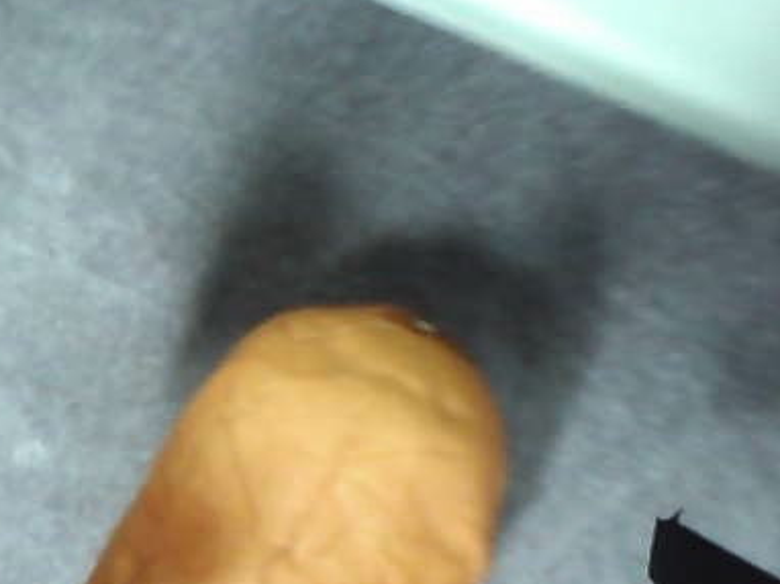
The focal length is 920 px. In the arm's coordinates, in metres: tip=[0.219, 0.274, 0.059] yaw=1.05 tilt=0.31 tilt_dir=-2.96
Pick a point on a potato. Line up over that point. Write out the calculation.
Potato: at (282, 572)
Going straight down, the gripper lands at: (317, 555)
Gap right in the picture ≈ -0.003 m
Gap up in the picture ≈ 0.001 m
Picture right, in the arm's axes = (cos(yaw), sin(yaw)) = (cos(1.05), sin(1.05)) = (0.498, 0.867)
Picture up, in the arm's axes = (-sin(yaw), cos(yaw)) = (-0.867, 0.498)
Move = gap right × picture right + gap up × picture up = -0.003 × (0.498, 0.867) + 0.001 × (-0.867, 0.498) = (-0.002, -0.002) m
New position = tip + move = (0.219, 0.274) + (-0.002, -0.002) = (0.217, 0.272) m
Distance to move = √((-0.002)² + (-0.002)²) = 0.003 m
Lined up already (within 0.02 m)? 0.003 < 0.02, so yes
